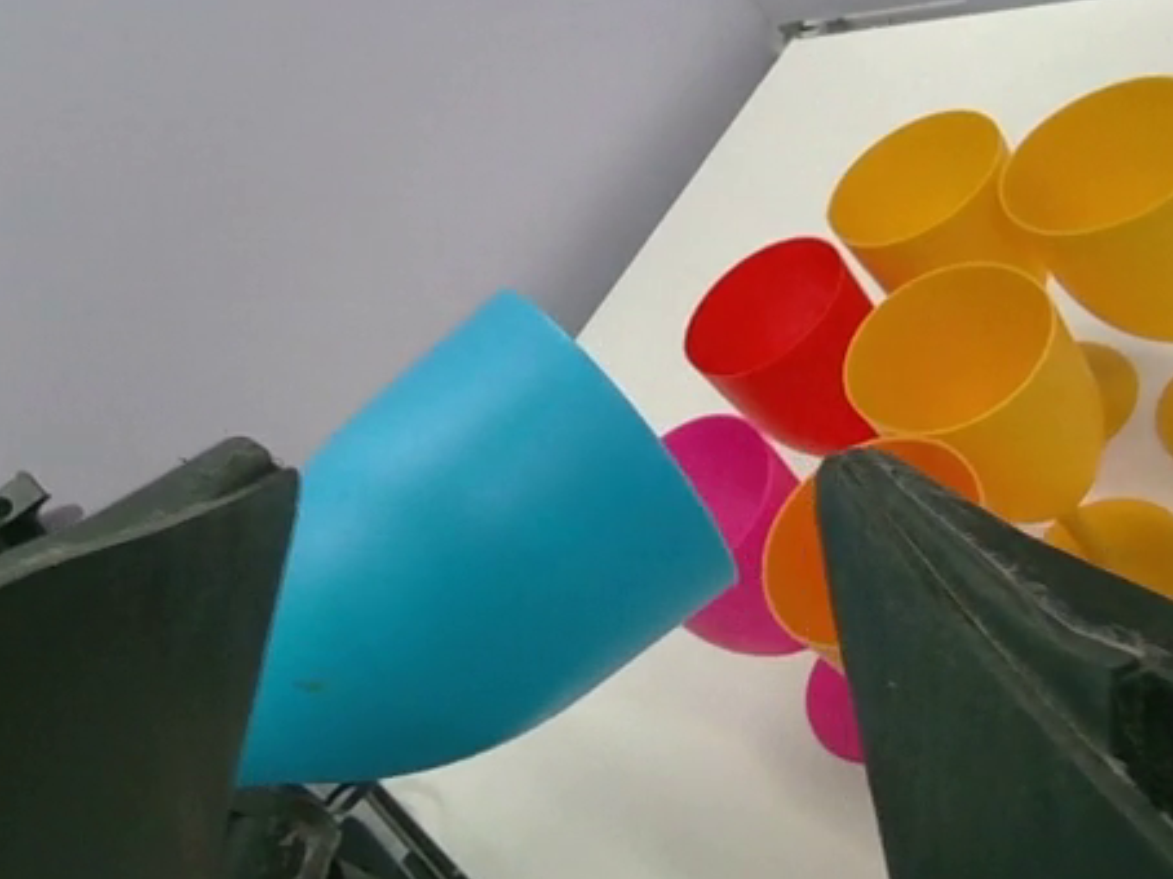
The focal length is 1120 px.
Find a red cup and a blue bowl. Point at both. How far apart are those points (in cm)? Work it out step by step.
Red cup: at (781, 386), depth ≈ 47.9 cm
Blue bowl: at (507, 546), depth ≈ 21.1 cm
Offset in the image plane ≈ 10.4 cm
Depth offset = 47.9 - 21.1 = 26.8 cm
Total distance = √(offset in the image plane² + depth offset²) = √(10.4² + 26.8²) = 28.7 cm
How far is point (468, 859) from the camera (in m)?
0.632
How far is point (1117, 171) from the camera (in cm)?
44.7
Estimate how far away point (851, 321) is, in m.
0.479
